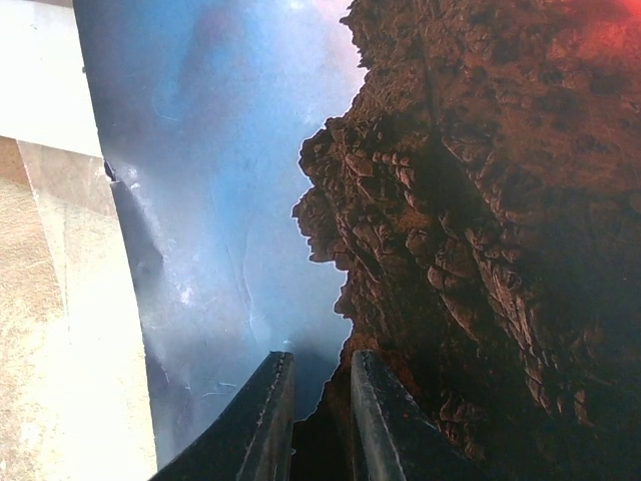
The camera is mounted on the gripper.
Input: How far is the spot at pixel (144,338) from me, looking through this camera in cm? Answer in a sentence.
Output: It's 10.0 centimeters away.
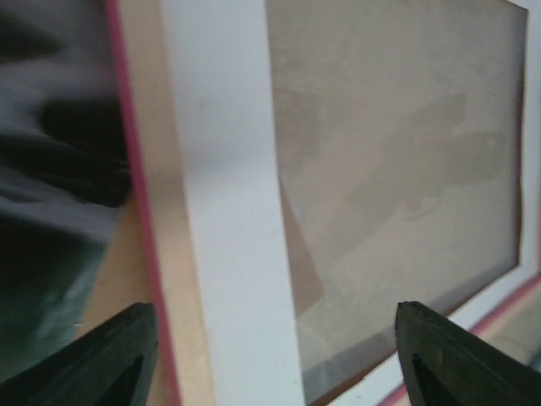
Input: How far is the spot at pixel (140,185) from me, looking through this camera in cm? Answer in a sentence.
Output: It's 12.2 centimeters away.
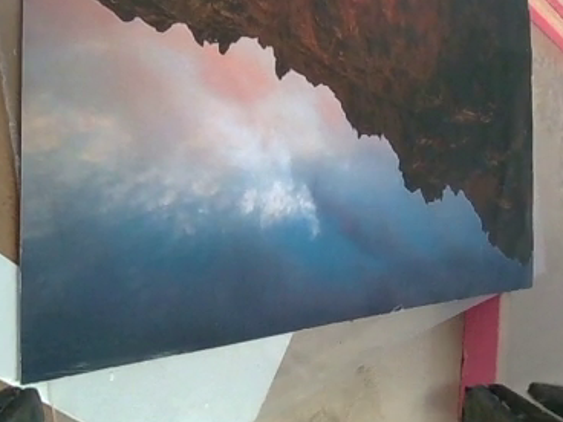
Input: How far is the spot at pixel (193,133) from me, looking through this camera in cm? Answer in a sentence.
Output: It's 18.2 centimeters away.
